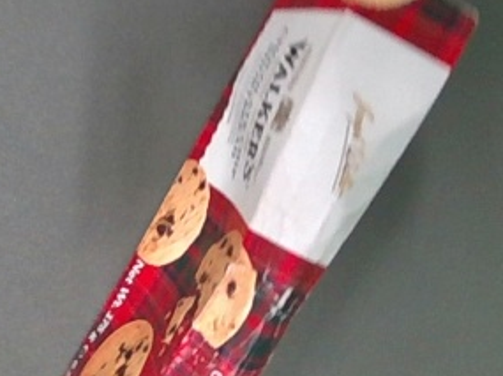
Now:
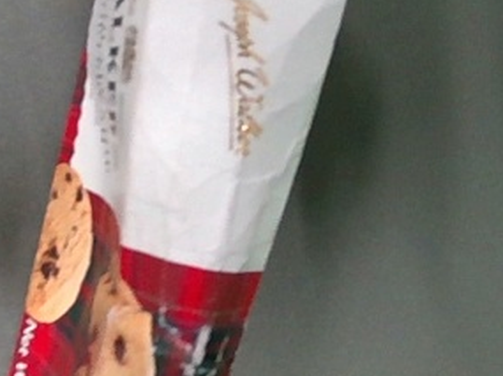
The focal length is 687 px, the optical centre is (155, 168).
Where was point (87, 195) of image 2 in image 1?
[209, 187]
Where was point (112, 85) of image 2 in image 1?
[258, 126]
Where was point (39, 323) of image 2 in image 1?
[147, 264]
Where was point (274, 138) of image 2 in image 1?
[358, 191]
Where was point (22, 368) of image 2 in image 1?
[124, 291]
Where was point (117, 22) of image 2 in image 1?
[274, 87]
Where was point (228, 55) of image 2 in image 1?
[346, 135]
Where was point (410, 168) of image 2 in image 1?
[429, 229]
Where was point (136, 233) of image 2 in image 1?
[261, 222]
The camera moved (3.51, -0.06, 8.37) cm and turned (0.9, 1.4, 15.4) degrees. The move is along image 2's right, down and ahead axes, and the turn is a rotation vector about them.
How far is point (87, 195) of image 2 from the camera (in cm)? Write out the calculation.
Same point in image 1: (209, 187)
Lens distortion: small
With the camera's turn undone = (209, 187) rotated by (-0.9, -1.4, -15.4) degrees = (197, 185)
Parallax in x = 197 - 87 = 110 px
Pixels from centre = 197 - 155 = 42 px
Depth = (focal length * move right - pixels from centre * move ahead) / parallax = (687 * 3.51 - 42 * 8.37) / 110 = (2411.37 - 351.54) / 110 = 2059.83 / 110 = 18.7 cm
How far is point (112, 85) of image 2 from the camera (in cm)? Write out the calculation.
Same point in image 1: (258, 126)
Lens distortion: small
With the camera's turn undone = (258, 126) rotated by (-0.9, -1.4, -15.4) degrees = (228, 113)
Parallax in x = 228 - 112 = 116 px
Pixels from centre = 228 - 155 = 73 px
Depth = (focal length * move right - pixels from centre * move ahead) / parallax = (687 * 3.51 - 73 * 8.37) / 116 = (2411.37 - 611.01) / 116 = 1800.36 / 116 = 15.5 cm
